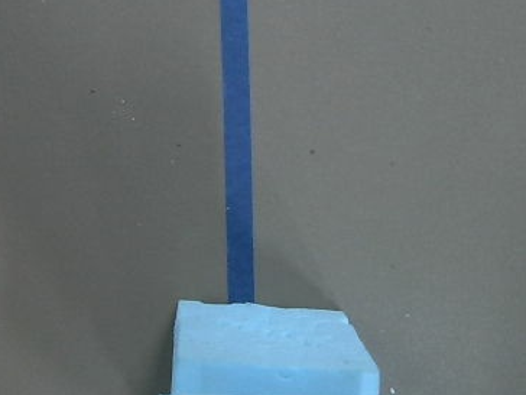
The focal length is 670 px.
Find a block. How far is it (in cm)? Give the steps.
Location: (233, 347)
Edge pixels: (176, 347), (366, 351)
Apparent size = √((366 - 176)² + (351 - 347)²) = 190 px
Real size ≈ 6.1 cm
Depth = focal length · real size / apparent size = 670 · 6.1 / 190 = 21.5 cm
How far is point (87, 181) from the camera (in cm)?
24.4
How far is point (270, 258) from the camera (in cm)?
25.0
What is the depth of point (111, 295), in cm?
24.7
